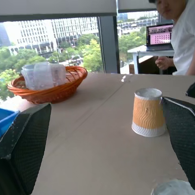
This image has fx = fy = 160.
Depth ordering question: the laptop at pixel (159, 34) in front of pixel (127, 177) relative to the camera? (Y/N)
N.
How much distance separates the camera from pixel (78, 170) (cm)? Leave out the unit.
26.8
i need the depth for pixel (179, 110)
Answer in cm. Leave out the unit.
8.2
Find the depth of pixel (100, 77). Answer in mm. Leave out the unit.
716
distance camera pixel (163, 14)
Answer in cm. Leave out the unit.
88.8
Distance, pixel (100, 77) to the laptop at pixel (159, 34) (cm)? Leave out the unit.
110.3
